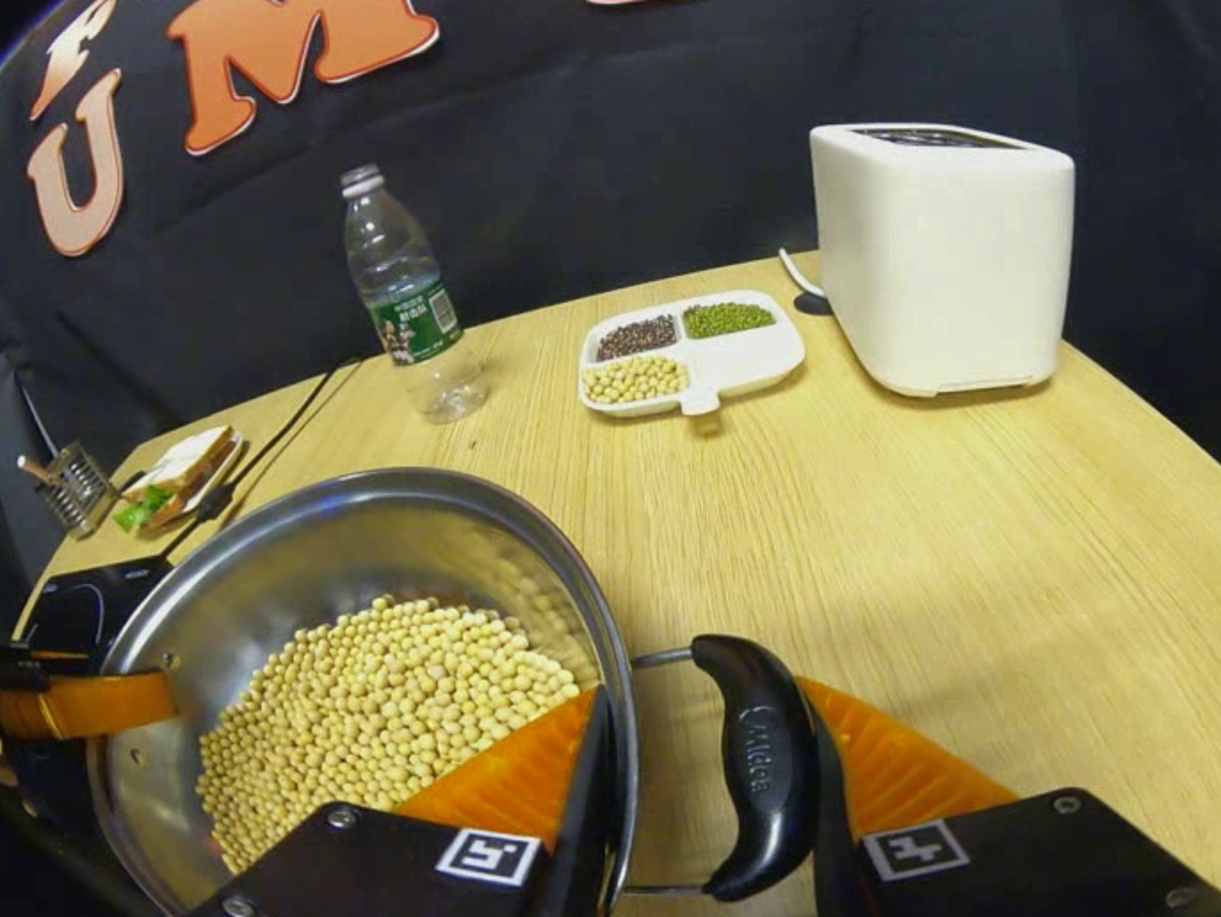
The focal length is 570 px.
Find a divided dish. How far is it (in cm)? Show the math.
Pixel: (691, 349)
Endpoints: (579, 382), (798, 332)
Apparent span = √((798 − 579)² + (382 − 332)²) = 225 px
True span ≈ 16.1 cm
Distance = focal length × true span ÷ apparent span = 570 × 16.1 ÷ 225 = 40.8 cm
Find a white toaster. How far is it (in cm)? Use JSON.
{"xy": [951, 253], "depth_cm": 26.3}
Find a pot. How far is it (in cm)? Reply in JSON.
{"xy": [317, 556], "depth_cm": 22.1}
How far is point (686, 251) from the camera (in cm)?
64.7
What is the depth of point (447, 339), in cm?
39.1
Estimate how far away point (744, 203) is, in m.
0.620
